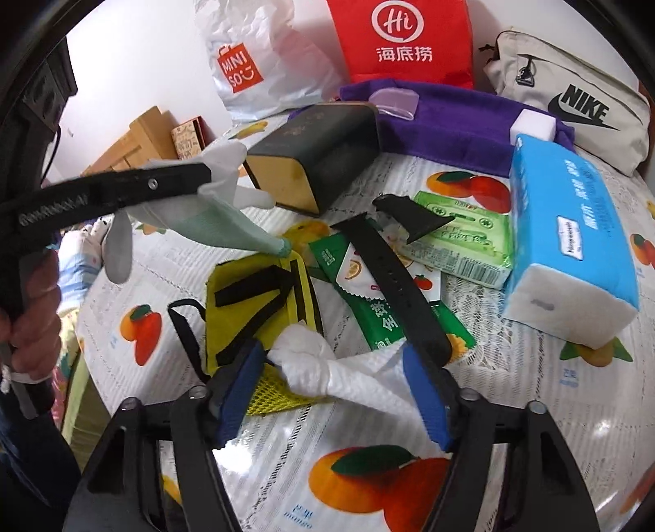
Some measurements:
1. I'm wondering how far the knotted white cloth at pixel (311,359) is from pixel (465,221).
12.3 centimetres
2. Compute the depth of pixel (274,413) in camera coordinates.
12.9 centimetres
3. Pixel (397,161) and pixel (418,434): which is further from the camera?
pixel (397,161)
